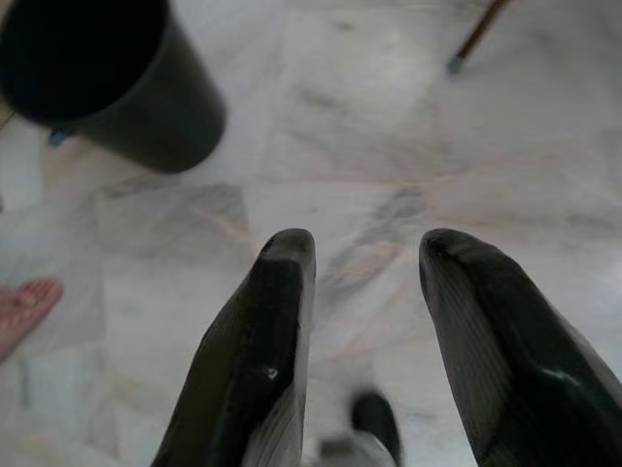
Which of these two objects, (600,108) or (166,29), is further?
(600,108)

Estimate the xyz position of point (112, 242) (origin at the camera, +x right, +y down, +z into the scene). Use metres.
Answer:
(-0.425, 0.021, 0.843)

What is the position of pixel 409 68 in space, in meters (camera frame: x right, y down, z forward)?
(0.208, -0.344, 0.824)

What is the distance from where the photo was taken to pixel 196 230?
82.1 centimetres

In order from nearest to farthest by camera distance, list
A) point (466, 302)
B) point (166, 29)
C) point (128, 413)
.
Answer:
point (466, 302) < point (166, 29) < point (128, 413)

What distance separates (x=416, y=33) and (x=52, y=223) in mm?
893

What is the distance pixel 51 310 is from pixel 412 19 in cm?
99.4

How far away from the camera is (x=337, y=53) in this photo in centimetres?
84.0

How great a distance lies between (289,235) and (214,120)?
745 mm

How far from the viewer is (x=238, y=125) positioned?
84.3cm

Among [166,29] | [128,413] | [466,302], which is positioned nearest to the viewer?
[466,302]

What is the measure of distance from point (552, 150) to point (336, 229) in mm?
469

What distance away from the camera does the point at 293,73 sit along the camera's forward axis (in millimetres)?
842

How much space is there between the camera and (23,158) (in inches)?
35.44

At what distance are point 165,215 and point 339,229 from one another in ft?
1.237

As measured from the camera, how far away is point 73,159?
885 mm

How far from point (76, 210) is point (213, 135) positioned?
352 mm

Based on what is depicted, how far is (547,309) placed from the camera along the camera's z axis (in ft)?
0.203

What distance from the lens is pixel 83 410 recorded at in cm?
79.0

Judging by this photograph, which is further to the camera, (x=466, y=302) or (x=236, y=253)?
(x=236, y=253)

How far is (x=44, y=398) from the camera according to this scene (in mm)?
812

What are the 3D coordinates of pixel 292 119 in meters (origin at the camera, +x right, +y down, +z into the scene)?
(-0.039, -0.237, 0.824)
